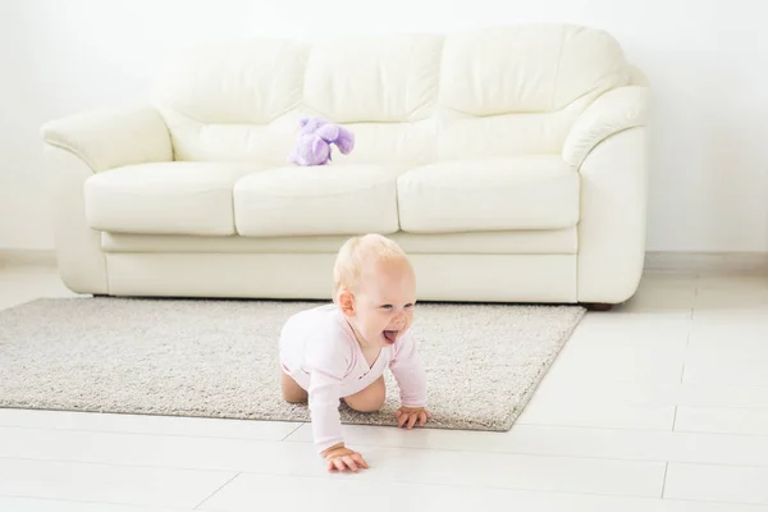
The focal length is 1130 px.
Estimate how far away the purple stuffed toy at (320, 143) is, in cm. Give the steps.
Endpoints: (295, 143), (354, 143)
True span: about 20.6 cm
Apparent span = 354 - 295 = 59 px
Depth = focal length * true span / apparent span = 1130 * 20.6 / 59 = 394.5 cm
